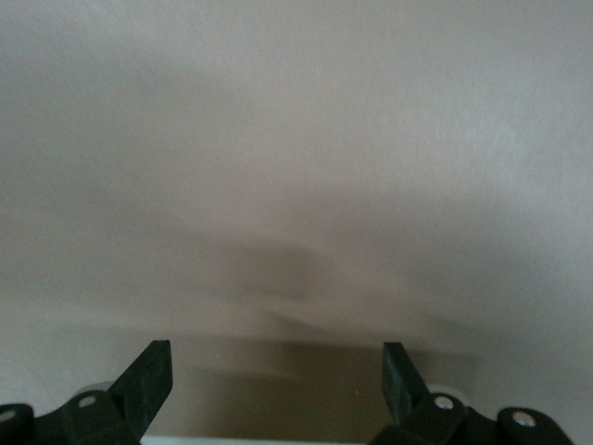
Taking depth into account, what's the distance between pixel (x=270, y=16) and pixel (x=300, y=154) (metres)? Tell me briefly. A straight line from pixel (x=270, y=16) to pixel (x=300, y=154) would be 0.066 metres long.
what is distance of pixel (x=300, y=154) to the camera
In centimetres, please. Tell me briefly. The estimated depth of pixel (x=300, y=154) from the camera is 18.8 centimetres.
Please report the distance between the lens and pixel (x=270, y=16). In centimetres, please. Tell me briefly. Seen from the camera, pixel (x=270, y=16) lies at a depth of 16.8 centimetres.
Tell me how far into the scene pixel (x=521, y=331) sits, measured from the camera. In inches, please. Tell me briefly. Pixel (x=521, y=331) lies at roughly 8.7 inches from the camera.
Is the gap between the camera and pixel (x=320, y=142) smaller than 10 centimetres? no
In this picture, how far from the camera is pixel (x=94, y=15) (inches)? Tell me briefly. Pixel (x=94, y=15) appears at a camera distance of 6.6 inches.
